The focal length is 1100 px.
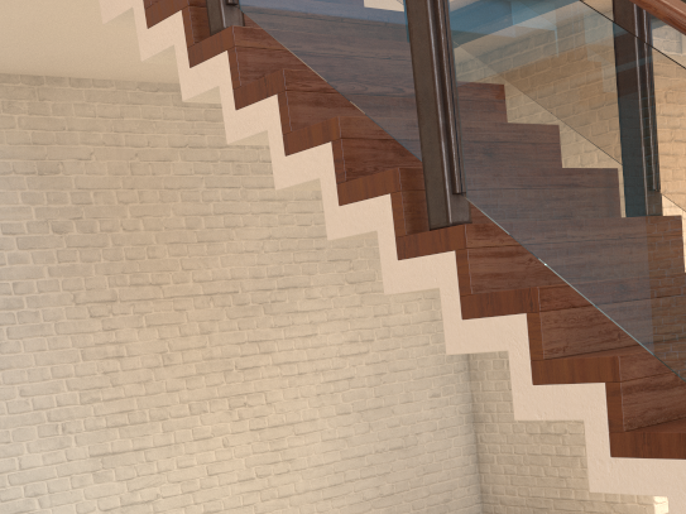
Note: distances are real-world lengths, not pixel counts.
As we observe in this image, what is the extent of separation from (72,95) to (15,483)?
6.75ft

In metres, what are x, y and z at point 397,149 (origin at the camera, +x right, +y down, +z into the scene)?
(0.18, -0.32, 3.67)

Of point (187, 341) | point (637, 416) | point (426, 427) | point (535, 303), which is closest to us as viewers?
point (637, 416)

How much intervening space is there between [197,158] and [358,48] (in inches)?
131

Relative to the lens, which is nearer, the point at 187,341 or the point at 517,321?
the point at 517,321

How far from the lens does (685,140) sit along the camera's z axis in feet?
8.56

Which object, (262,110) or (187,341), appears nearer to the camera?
(262,110)

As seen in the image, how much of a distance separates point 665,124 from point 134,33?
348cm

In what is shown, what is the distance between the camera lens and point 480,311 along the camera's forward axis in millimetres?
3089

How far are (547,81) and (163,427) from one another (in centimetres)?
400

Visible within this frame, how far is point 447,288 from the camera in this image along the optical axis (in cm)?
319

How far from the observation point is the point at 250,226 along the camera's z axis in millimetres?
6895

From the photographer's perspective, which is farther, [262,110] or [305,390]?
[305,390]

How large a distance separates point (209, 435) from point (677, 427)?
4.23 meters

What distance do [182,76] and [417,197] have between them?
4.08 feet

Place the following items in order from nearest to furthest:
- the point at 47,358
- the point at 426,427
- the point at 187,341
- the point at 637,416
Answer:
the point at 637,416 → the point at 47,358 → the point at 187,341 → the point at 426,427

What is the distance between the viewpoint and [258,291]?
6.87 m

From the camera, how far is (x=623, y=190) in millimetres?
2751

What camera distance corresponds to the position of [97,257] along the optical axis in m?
6.28

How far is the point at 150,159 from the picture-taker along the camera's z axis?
656 centimetres

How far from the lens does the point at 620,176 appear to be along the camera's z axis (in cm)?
276

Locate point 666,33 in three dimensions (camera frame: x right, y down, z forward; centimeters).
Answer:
(103, -69, 372)

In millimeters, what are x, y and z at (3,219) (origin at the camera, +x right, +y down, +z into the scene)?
(-1719, -162, 6002)
